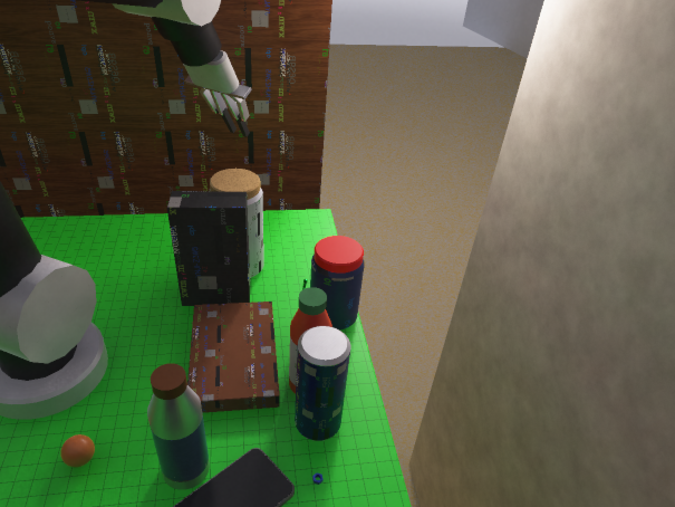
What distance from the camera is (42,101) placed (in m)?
0.941

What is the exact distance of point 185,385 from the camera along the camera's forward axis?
46.0 centimetres

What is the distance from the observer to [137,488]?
1.717 ft

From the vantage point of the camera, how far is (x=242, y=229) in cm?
66.5

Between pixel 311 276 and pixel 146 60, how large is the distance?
535 millimetres

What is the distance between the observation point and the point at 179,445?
1.571 feet

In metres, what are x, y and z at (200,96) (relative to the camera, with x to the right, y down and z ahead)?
(-0.255, -0.291, 0.983)

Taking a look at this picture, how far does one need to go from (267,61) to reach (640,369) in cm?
76.3

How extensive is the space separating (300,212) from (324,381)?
47.6 centimetres

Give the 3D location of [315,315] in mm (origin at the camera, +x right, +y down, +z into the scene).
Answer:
(-24, 66, 560)

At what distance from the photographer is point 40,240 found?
82.8 cm

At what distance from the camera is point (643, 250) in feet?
2.055

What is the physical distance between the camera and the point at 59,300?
53.6cm

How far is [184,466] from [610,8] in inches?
28.40

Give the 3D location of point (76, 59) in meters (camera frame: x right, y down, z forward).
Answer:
(-0.451, -0.333, 0.910)

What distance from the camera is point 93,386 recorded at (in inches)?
23.87
